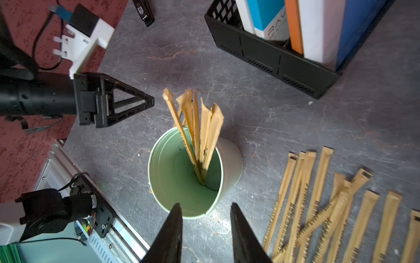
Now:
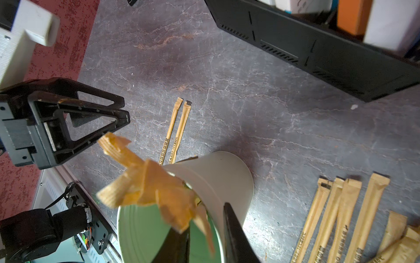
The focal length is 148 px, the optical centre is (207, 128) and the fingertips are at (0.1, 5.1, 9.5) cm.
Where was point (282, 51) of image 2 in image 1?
[262, 64]
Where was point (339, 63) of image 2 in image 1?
[296, 71]
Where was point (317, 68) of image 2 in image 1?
[284, 76]
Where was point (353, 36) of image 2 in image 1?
[299, 54]
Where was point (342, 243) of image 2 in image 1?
[305, 196]
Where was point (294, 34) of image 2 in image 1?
[268, 52]
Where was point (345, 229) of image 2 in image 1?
[306, 186]
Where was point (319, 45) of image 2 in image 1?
[283, 59]
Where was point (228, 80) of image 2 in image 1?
[223, 84]
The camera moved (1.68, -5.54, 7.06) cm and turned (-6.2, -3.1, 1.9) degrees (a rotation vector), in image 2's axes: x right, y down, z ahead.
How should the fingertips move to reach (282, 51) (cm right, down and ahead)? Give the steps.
Match in image 1: (262, 64)
Lens distortion: small, but non-square pixels can throw off triangulation
Estimated depth ≈ 20.7 cm
Right of the camera ≈ 10.6 cm
Down from the camera ≈ -10.1 cm
Offset = (right, down, depth) - fingertips = (10.6, -10.1, 20.7) - (0.1, 5.1, 9.5) = (10.5, -15.2, 11.2) cm
If I closed now, would that point be between the fingertips? no
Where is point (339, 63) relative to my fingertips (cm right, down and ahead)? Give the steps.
Match in image 1: (296, 71)
Lens distortion: small
With the camera's turn undone = (296, 71) rotated by (6.2, 3.1, -1.9) degrees = (310, 46)
Disparity in x = 310 - 339 = -29 px
Pixels from centre = 310 - 207 = 103 px
Depth = (focal length * move right - pixels from centre * move ahead) / disparity = (148 * 1.68 - 103 * 7.06) / (-29) = (248.64 - 727.18) / (-29) = -478.54 / (-29) = 16.5 cm
Right of the camera ≈ 14.8 cm
Down from the camera ≈ -6.9 cm
Offset = (right, down, depth) - fingertips = (14.8, -6.9, 16.5) - (0.1, 5.1, 9.5) = (14.7, -12.0, 7.0) cm
If I closed now, would that point be between the fingertips? no
